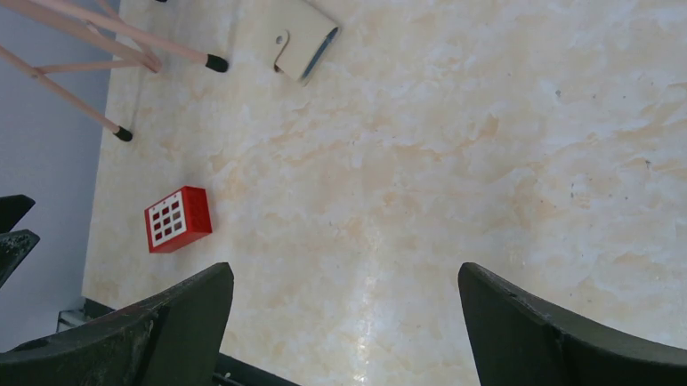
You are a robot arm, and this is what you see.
The side offset from the fingertips to the red block works out to 22 cm left.
The approach-axis offset between the TCP and the red block is 24 cm.
